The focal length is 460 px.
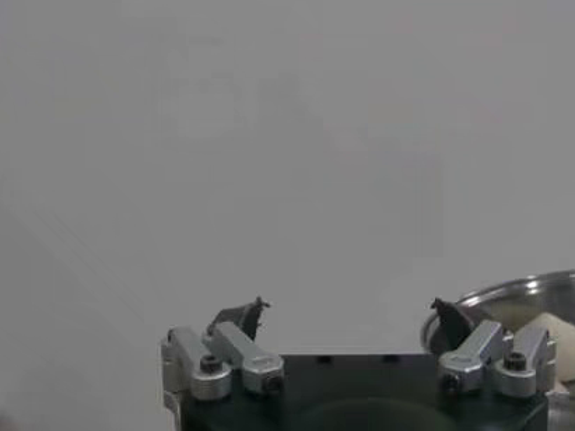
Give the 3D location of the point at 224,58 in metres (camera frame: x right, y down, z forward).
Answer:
(-0.086, -0.219, 0.643)

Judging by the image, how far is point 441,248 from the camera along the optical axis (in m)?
0.66

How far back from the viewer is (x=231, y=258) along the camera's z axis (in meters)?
0.68

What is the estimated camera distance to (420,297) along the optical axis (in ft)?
2.21

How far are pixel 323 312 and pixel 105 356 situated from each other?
32.8 cm

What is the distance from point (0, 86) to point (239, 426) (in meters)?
0.69

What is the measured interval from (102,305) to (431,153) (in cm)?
52.6

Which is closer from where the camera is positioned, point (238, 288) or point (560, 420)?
point (560, 420)

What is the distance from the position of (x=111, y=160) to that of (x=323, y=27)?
352mm

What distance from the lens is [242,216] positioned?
0.67m

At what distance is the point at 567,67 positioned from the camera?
617 mm

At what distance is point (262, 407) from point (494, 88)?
614 mm

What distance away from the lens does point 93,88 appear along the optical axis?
2.159 feet

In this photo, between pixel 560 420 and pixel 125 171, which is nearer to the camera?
pixel 560 420

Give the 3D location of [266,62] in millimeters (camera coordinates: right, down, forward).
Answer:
(-28, -214, 641)

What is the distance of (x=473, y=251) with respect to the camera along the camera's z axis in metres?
0.66

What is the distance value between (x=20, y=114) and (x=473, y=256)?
0.68 metres

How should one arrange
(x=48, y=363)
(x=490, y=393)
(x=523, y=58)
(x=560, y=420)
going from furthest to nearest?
(x=48, y=363) → (x=523, y=58) → (x=560, y=420) → (x=490, y=393)

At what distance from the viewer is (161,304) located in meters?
0.69

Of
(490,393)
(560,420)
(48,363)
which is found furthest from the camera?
(48,363)

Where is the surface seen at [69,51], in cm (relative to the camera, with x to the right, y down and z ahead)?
(-30.0, -22.7, 65.3)

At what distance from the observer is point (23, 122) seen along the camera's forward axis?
0.67m

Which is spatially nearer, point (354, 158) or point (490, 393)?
point (490, 393)
